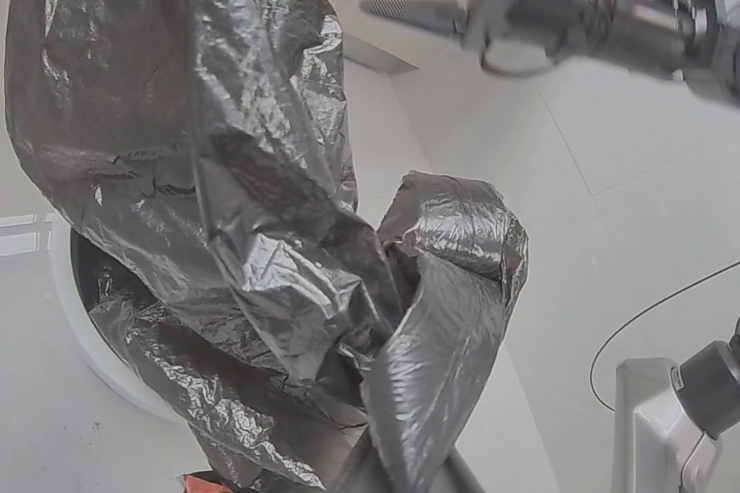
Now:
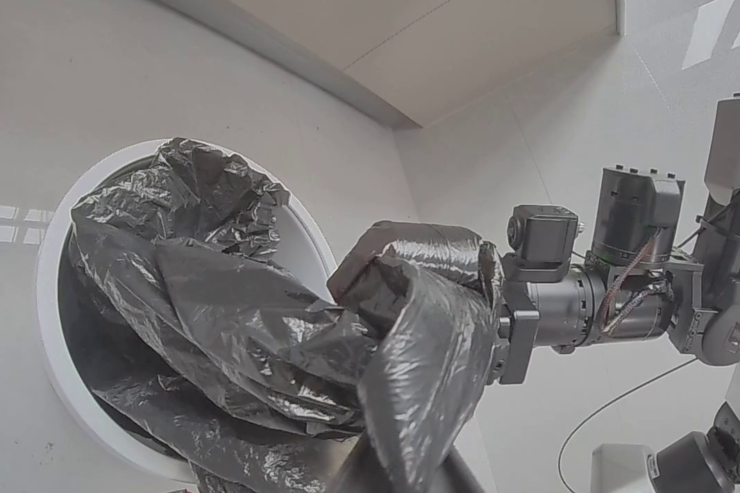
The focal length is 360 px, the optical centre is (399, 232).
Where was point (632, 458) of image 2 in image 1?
[655, 371]
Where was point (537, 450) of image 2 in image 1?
[570, 377]
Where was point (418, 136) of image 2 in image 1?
[416, 78]
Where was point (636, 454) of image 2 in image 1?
[659, 367]
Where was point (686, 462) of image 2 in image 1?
[711, 372]
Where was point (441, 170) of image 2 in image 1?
[443, 109]
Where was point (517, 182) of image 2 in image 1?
[522, 117]
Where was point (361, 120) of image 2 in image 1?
[356, 70]
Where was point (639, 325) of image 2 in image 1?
moved
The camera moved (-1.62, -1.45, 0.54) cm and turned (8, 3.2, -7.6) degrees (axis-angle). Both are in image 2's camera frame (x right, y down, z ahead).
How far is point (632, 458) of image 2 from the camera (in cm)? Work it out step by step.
Match in image 1: (655, 371)
Lens distortion: too large to triangulate
Depth by eye ≈ 29.4 cm
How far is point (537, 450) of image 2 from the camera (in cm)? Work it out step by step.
Match in image 1: (570, 377)
Lens distortion: too large to triangulate
Depth by eye ≈ 87.9 cm
